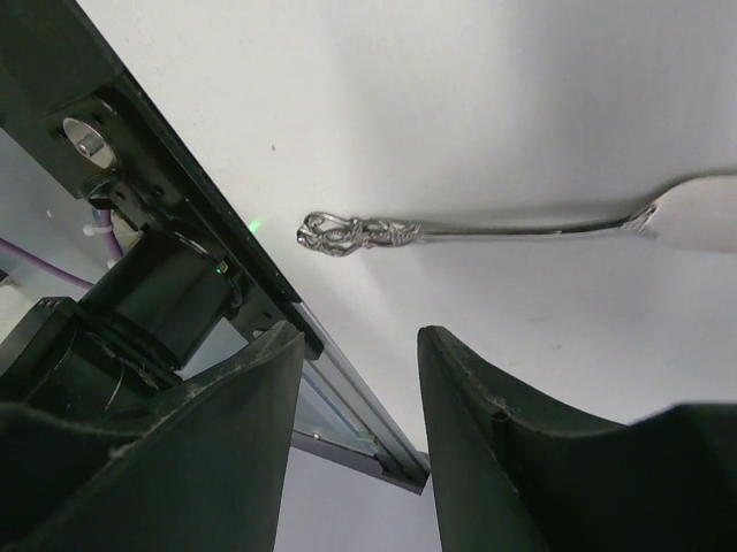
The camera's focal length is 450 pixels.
Operator: What is the direct line distance between point [379, 267] and point [708, 33] in mm? Just the number.
Robot: 140
Operator: what is distance between point [340, 98] and point [479, 320]
I need it in mm. Just the number.
Robot: 115
Operator: Point [606, 367] and point [582, 240]: distance in mm? Just the number.
Robot: 75
Operator: Say the depth of point [379, 267]. I need it in mm. Just the number.
Robot: 207
Operator: Point [606, 367] vs point [180, 299]: is the first one nearer the camera? Yes or no?
Robot: Yes.
Operator: Could you check which is nearer to the camera, point [582, 240] or point [479, 320]?
Robot: point [582, 240]
Operator: Point [340, 98]: more than 90 mm from the lens or not? Yes or no?
Robot: Yes.
